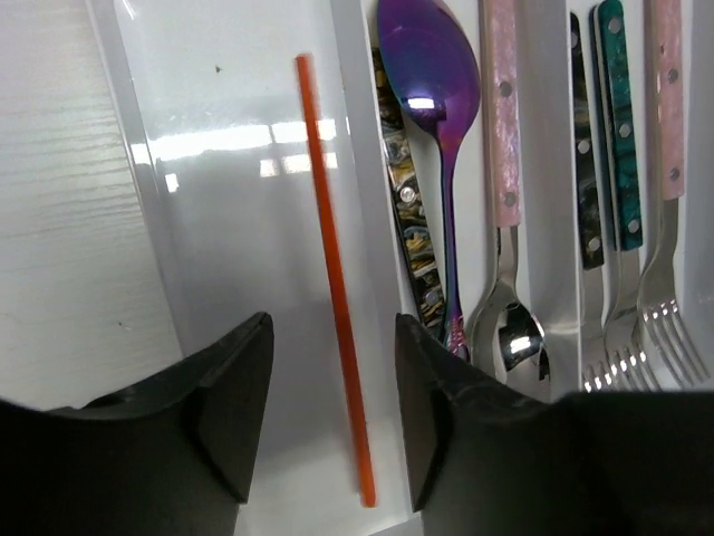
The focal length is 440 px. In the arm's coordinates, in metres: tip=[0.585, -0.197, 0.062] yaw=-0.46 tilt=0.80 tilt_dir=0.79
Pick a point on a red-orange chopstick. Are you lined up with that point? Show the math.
Red-orange chopstick: at (343, 324)
Spot straight below the gripper: (309, 300)
Error right in the picture ≈ 0.015 m
Error up in the picture ≈ -0.012 m
Picture right, in the arm's axes = (cos(yaw), sin(yaw)) = (cos(-0.46), sin(-0.46)) = (0.896, -0.444)
Picture up, in the arm's axes = (-sin(yaw), cos(yaw)) = (0.444, 0.896)
Move = error right · picture right + error up · picture up = 0.015 · (0.896, -0.444) + (-0.012) · (0.444, 0.896) = (0.008, -0.017) m
Goal = tip + move = (0.585, -0.197) + (0.008, -0.017) = (0.593, -0.214) m
Distance to move = √(0.008² + (-0.017)²) = 0.019 m
Lined up (within 0.02 m)? 0.019 < 0.02, so yes
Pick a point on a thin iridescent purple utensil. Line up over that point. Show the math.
Thin iridescent purple utensil: at (427, 53)
Spot straight below the gripper: (309, 300)
Error right in the picture ≈ 0.043 m
Error up in the picture ≈ 0.096 m
Picture right, in the arm's axes = (cos(yaw), sin(yaw)) = (cos(-0.46), sin(-0.46)) = (0.896, -0.444)
Picture up, in the arm's axes = (-sin(yaw), cos(yaw)) = (0.444, 0.896)
Move = error right · picture right + error up · picture up = 0.043 · (0.896, -0.444) + 0.096 · (0.444, 0.896) = (0.081, 0.067) m
Goal = tip + move = (0.585, -0.197) + (0.081, 0.067) = (0.666, -0.130) m
Distance to move = √(0.081² + 0.067²) = 0.105 m
Lined up before the move (within 0.02 m)? 0.105 ≥ 0.02, so no
